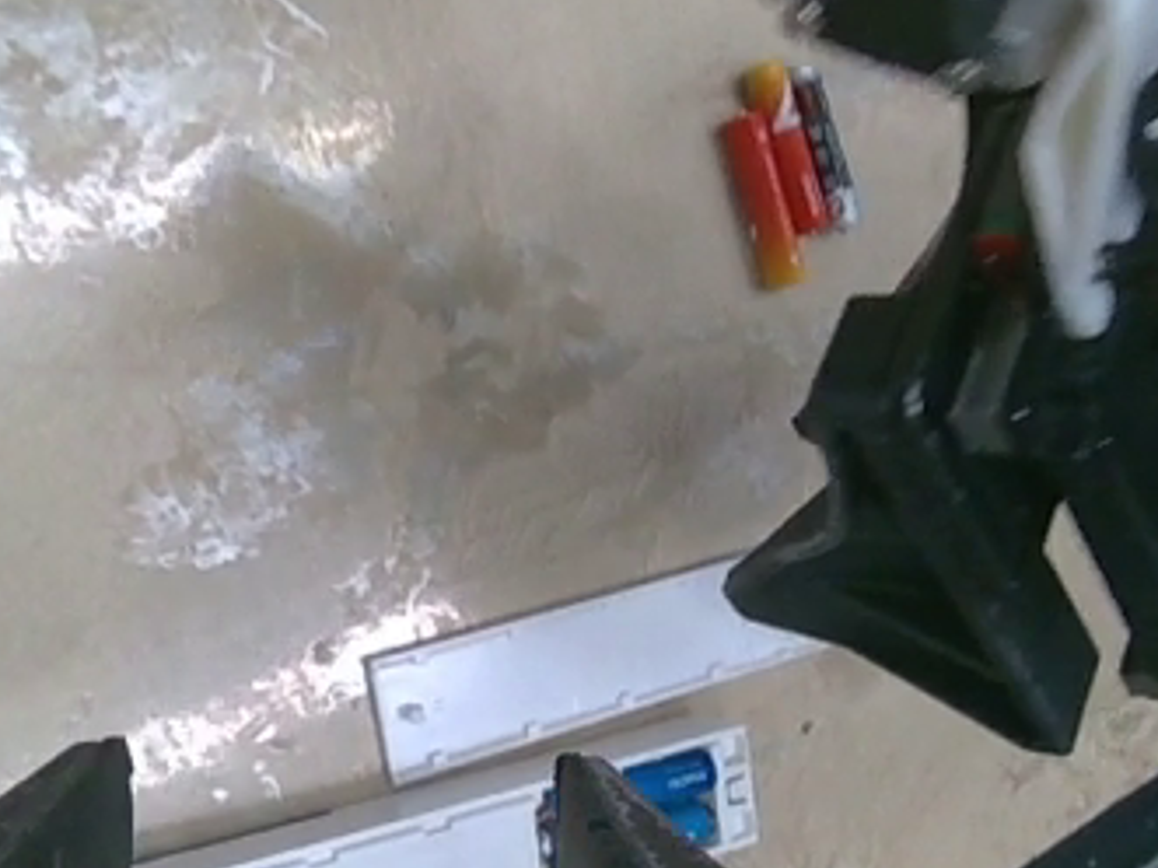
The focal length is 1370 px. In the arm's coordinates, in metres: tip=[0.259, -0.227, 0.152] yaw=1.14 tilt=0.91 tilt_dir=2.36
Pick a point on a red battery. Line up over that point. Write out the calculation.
Red battery: at (746, 138)
Where the gripper would land: (83, 667)
Gap right in the image ≈ 0.157 m
Gap up in the image ≈ 0.125 m
Image right, in the arm's axes = (cos(yaw), sin(yaw)) = (cos(1.14), sin(1.14)) = (0.418, 0.909)
Image up, in the arm's axes = (-sin(yaw), cos(yaw)) = (-0.909, 0.418)
Move = gap right × image right + gap up × image up = 0.157 × (0.418, 0.909) + 0.125 × (-0.909, 0.418) = (-0.048, 0.195) m
Goal = tip + move = (0.259, -0.227) + (-0.048, 0.195) = (0.211, -0.032) m
Length of the move = √((-0.048)² + 0.195²) = 0.201 m
Lined up to begin with (within 0.02 m)? 0.201 ≥ 0.02, so no
